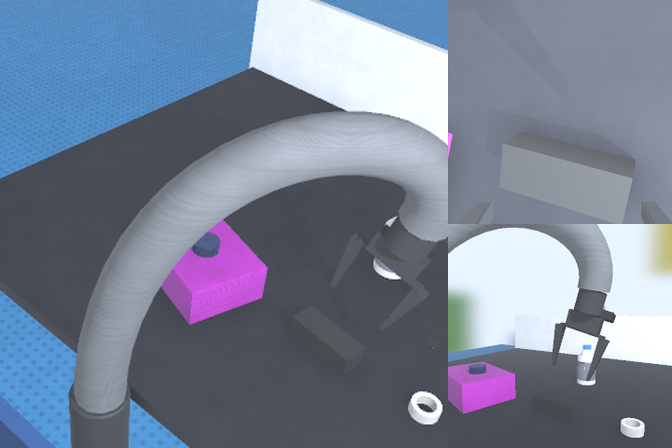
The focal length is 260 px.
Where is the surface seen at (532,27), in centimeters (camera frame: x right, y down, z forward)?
(-2.6, -8.1, 24.7)

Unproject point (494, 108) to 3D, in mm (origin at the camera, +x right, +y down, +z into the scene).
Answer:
(-70, -4, 282)

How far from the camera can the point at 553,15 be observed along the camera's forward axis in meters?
0.238

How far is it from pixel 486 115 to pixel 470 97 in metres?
0.027

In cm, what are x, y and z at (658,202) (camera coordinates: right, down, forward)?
(9.5, 8.8, 24.3)

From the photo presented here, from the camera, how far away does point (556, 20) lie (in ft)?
0.780

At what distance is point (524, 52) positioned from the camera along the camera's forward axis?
0.839 feet

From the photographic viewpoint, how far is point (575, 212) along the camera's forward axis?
277mm

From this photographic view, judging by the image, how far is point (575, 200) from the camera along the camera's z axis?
229mm

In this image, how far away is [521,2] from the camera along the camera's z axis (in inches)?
9.65

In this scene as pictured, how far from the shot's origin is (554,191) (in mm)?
234

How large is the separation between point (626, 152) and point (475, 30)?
0.195 metres

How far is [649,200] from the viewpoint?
9.66 inches

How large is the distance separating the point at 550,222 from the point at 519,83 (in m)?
0.158

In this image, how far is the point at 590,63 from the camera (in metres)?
0.236
